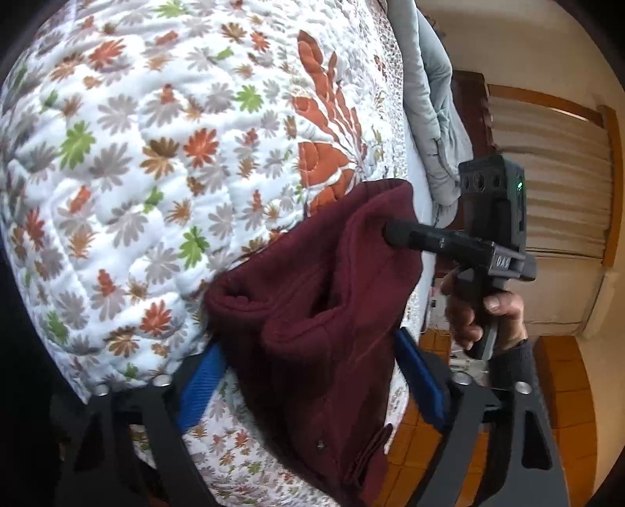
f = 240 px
estimated depth of the point at (350, 288) (millimetres) = 97
measured depth of the point at (348, 265) (millimetres) = 108
the point at (157, 205) camera range (millimetres) = 63
farther from camera (the point at (349, 193) vs the point at (196, 217)) = point at (349, 193)
the point at (188, 219) vs the point at (431, 188) farther = point at (431, 188)
